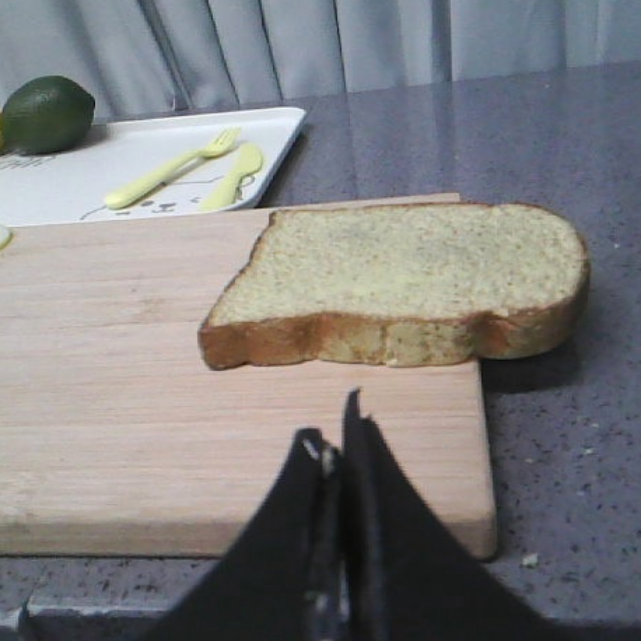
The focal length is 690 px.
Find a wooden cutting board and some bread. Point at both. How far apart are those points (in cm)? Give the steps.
Wooden cutting board: pixel (66, 391), depth: about 26.1 cm
Bread: pixel (407, 284), depth: about 26.9 cm
Gap across the image: about 13.6 cm
Depth gap = 26.9 - 26.1 = 0.8 cm
Total distance = sqrt(gap across the image^2 + depth gap^2) = sqrt(13.6^2 + 0.8^2) = 13.6 cm
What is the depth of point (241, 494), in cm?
20.0
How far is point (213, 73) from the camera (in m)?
0.747
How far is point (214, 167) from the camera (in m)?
0.545
